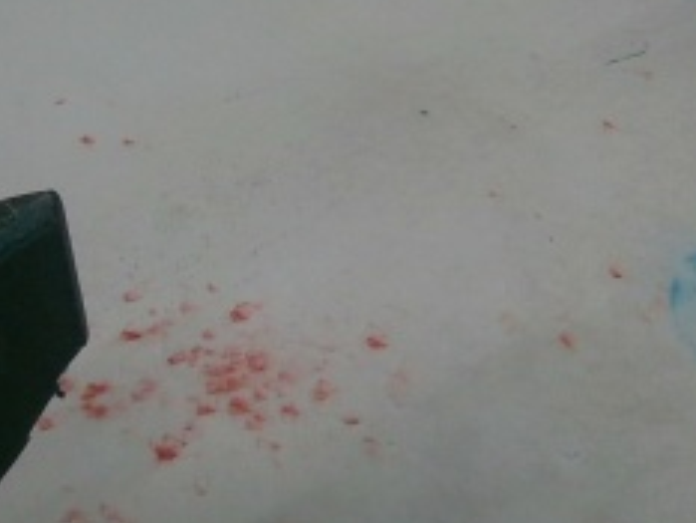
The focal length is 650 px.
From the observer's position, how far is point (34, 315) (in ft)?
0.251

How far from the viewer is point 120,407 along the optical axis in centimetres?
16.3

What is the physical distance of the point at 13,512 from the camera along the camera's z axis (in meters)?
0.138

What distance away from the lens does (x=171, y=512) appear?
14.6 centimetres

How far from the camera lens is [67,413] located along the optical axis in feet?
0.530

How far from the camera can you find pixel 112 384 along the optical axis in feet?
0.550

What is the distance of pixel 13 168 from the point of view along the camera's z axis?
0.222 m
